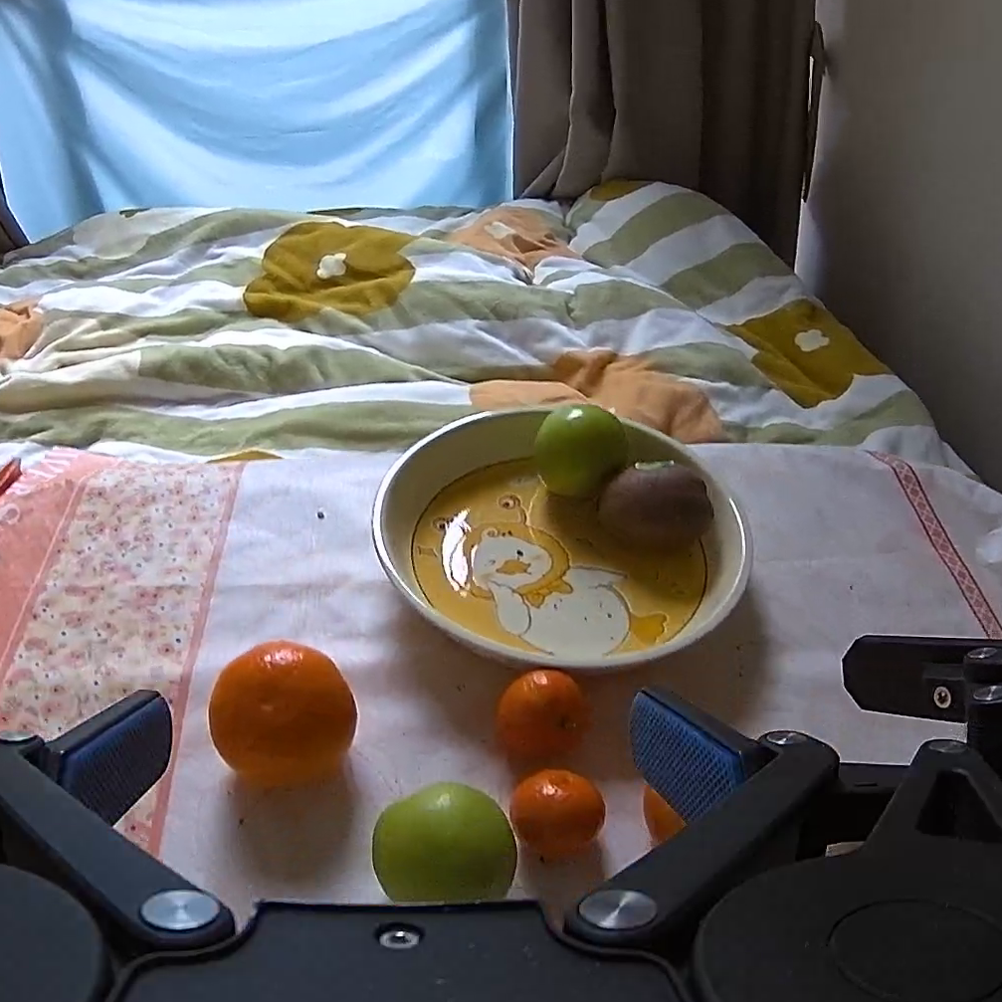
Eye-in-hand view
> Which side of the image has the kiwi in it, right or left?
Right
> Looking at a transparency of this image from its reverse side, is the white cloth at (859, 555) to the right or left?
Left
